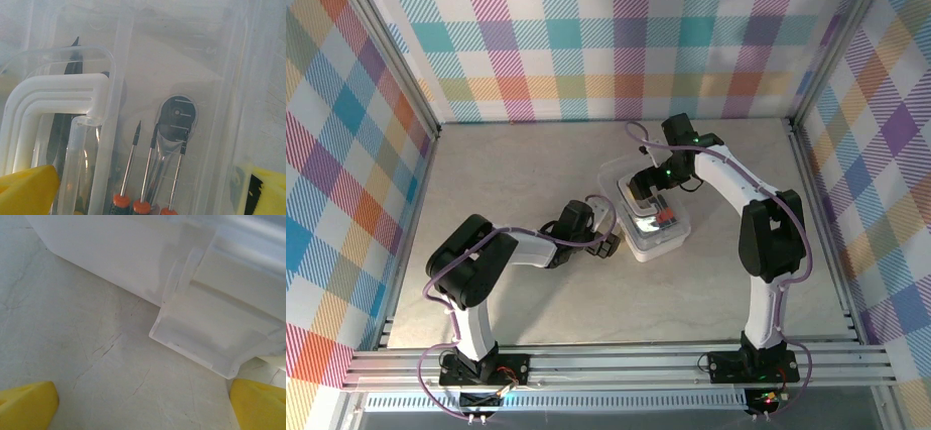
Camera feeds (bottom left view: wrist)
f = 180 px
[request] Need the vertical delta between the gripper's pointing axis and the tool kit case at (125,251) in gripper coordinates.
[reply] 6.7 cm up.
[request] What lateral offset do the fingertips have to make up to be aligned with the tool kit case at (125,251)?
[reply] 0.7 cm to the left.
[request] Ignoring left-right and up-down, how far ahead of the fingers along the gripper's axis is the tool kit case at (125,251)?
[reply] 1.0 cm.
